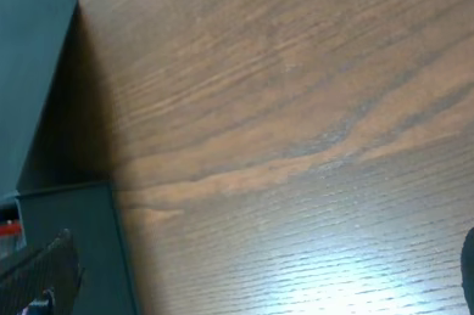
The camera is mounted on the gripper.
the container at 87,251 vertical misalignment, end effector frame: Down: 14.5 cm.
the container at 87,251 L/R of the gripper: Left.
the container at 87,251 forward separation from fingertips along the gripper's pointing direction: 15.3 cm.
